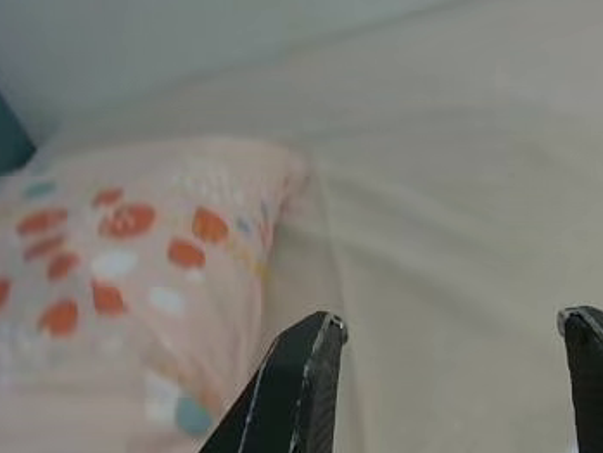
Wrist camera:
The camera's distance to the spot at (239, 431) comes out to 7.8 centimetres.
Looking through the camera, the spot at (40, 327) is about 39.2 centimetres away.
The image puts the spot at (50, 422) at a depth of 34.0 centimetres.
Between the spot at (327, 270) and the spot at (234, 14), the nearer to the camera turns out to be the spot at (327, 270).
As the crow flies, the spot at (327, 270) to the spot at (145, 284) is 16.4 centimetres.
